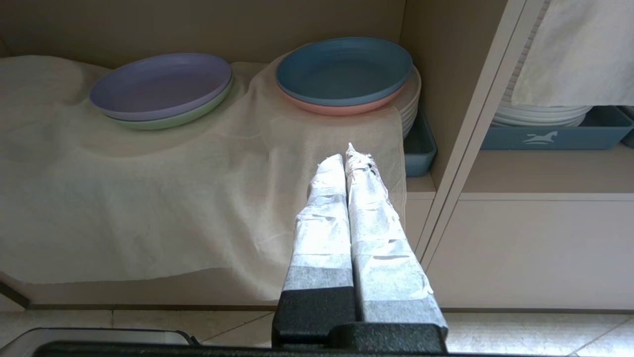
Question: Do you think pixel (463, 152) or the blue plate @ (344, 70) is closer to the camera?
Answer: Pixel (463, 152) is the nearer one.

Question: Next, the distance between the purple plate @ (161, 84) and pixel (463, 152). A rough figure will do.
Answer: About 0.45 metres.

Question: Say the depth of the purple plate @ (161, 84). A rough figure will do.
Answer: 0.50 metres or so.

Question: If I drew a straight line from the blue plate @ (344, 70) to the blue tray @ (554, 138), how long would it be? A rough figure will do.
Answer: roughly 0.34 metres

